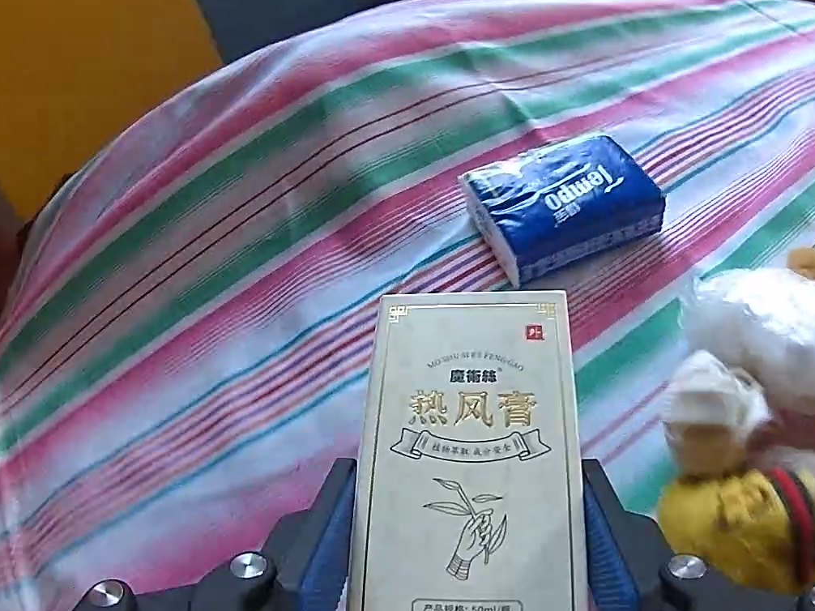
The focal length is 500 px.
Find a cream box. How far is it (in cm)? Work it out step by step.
Pixel: (468, 477)
Endpoints: (356, 483), (582, 483)
Span in pixels = 582 - 356 = 226 px
Actual span: about 5.3 cm
Depth = focal length * actual span / span in pixels = 500 * 5.3 / 226 = 11.7 cm
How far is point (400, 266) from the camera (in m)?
0.22
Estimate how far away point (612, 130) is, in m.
0.25
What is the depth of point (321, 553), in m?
0.09
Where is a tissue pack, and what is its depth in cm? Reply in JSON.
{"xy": [565, 204], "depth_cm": 19.3}
